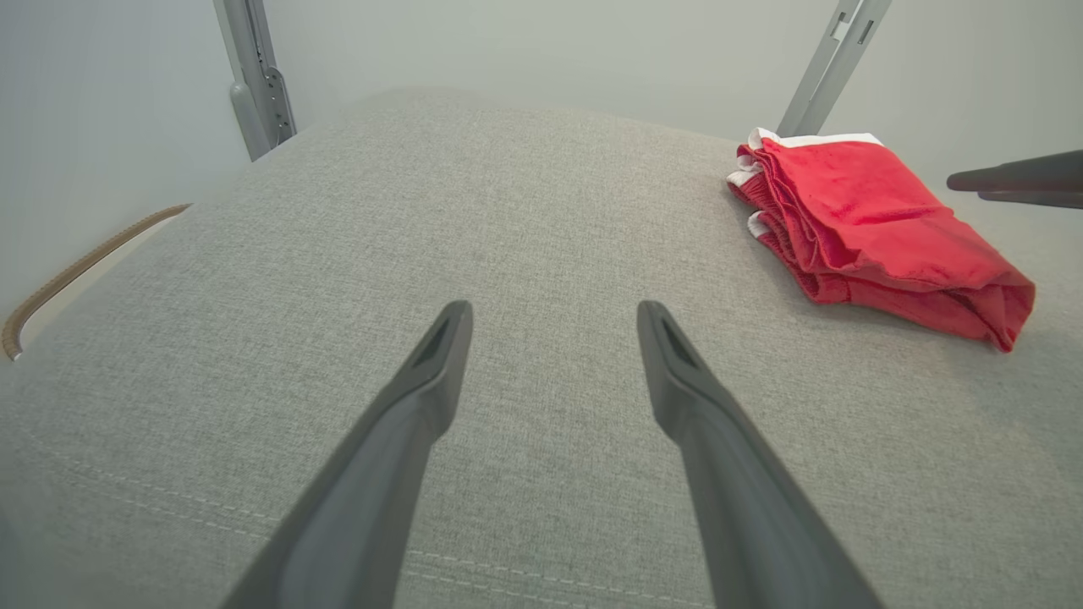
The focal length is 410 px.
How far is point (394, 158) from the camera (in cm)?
32.7
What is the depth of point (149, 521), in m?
0.155
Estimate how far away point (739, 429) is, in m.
0.068
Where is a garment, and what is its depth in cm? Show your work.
Pixel: (871, 229)
Edge pixels: (754, 134), (973, 339)
Span in the image = √((973 - 754)² + (339 - 134)²) = 300 px
Physical span ≈ 19.7 cm
Distance = focal length · physical span / span in the image = 410 · 19.7 / 300 = 26.9 cm
